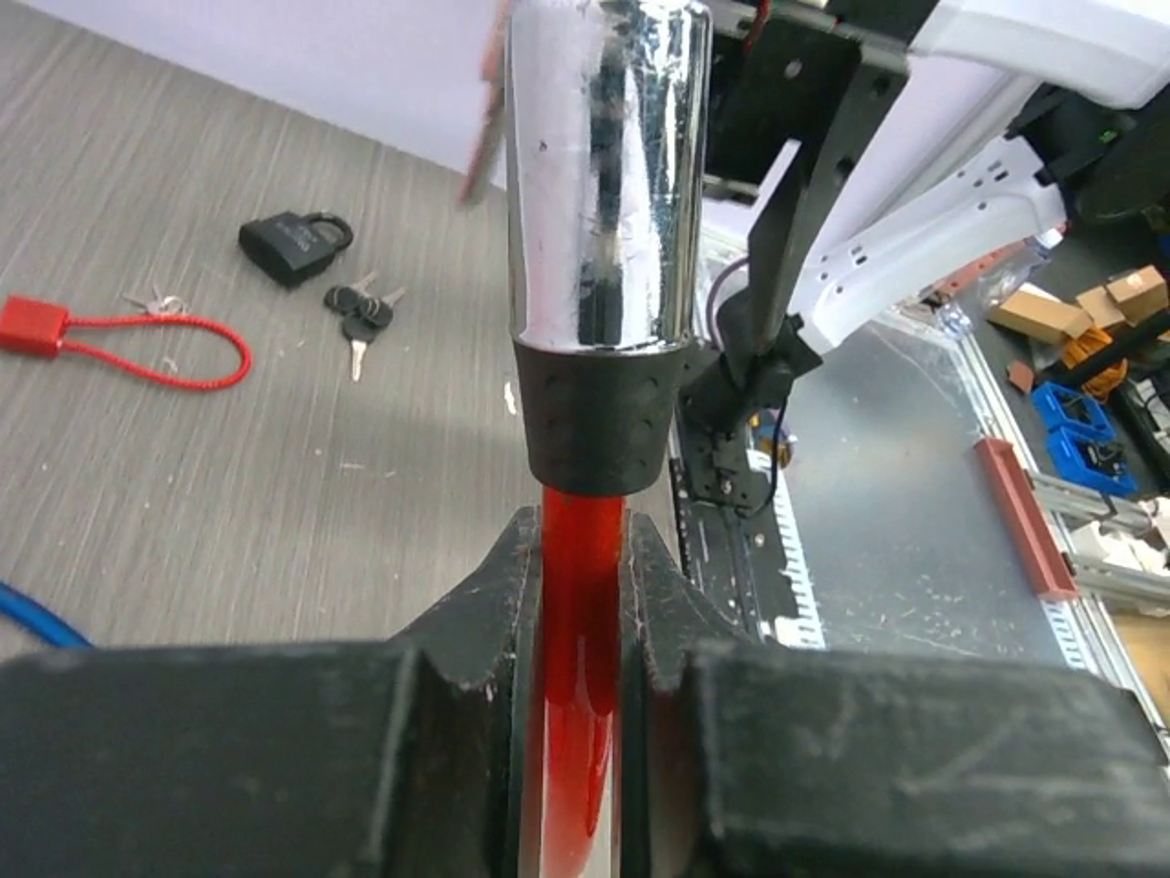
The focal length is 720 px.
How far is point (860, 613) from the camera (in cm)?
64.3
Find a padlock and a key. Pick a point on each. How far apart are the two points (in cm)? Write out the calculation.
Padlock: pixel (286, 246), depth ≈ 54.5 cm
Key: pixel (359, 333), depth ≈ 56.1 cm
Gap in the image plane ≈ 8.3 cm
Depth gap = 56.1 - 54.5 = 1.6 cm
Straight-line distance = √(gap in the image plane² + depth gap²) = √(8.3² + 1.6²) = 8.5 cm
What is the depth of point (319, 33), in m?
0.673
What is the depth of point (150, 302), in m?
0.495
